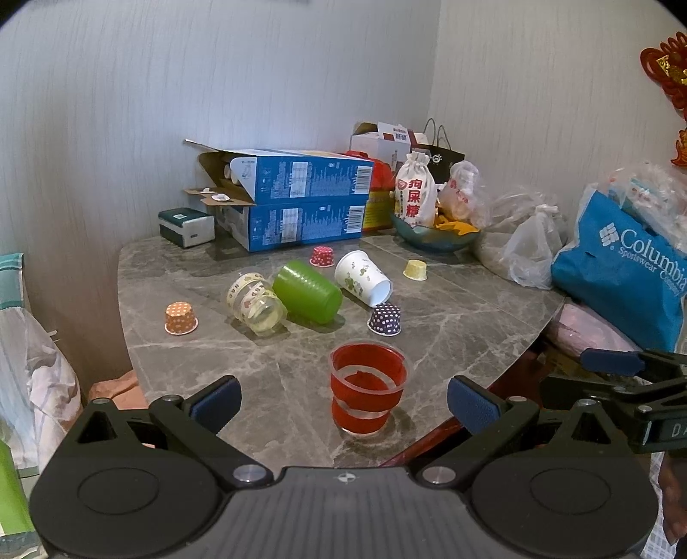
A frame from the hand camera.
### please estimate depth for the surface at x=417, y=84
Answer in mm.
~987 mm

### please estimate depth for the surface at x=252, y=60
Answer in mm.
~624 mm

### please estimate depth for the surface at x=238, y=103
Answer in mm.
~670 mm

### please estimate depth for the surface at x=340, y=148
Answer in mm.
~937 mm

